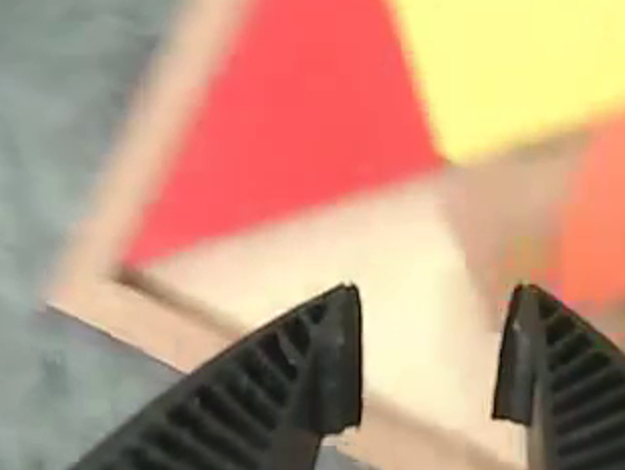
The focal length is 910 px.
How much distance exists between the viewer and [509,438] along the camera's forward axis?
20.2 centimetres

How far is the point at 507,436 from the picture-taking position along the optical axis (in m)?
0.20

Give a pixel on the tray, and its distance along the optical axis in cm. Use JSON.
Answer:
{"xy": [196, 55], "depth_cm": 19.6}

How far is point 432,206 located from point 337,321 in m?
0.08

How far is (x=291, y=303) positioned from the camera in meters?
0.20

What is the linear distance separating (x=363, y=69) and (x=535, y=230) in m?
0.05

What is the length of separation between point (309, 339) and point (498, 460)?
97 millimetres

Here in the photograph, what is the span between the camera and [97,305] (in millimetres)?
198

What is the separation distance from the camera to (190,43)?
19.6 cm

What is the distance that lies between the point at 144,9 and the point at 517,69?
8.1 cm

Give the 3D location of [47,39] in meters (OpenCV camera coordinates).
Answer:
(-0.055, -0.041, 0.197)

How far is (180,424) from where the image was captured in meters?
0.11

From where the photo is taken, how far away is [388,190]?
20.0cm

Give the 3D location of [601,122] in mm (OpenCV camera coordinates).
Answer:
(65, -25, 197)

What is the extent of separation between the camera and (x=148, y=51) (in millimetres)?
197
